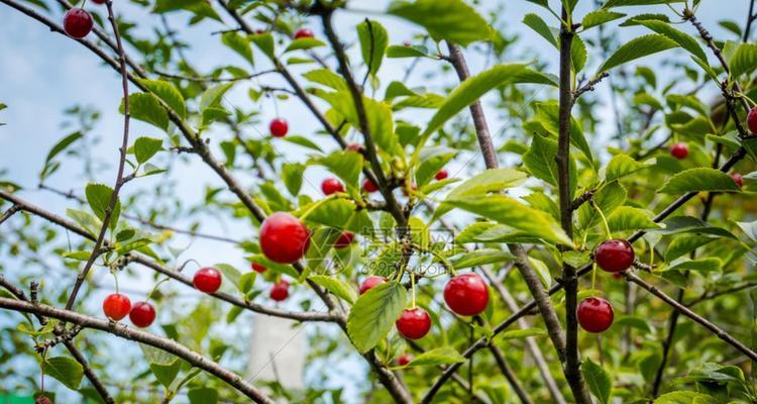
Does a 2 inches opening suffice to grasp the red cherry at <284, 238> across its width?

Yes.

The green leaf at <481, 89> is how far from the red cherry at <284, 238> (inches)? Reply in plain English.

It comes to 3.8 inches.

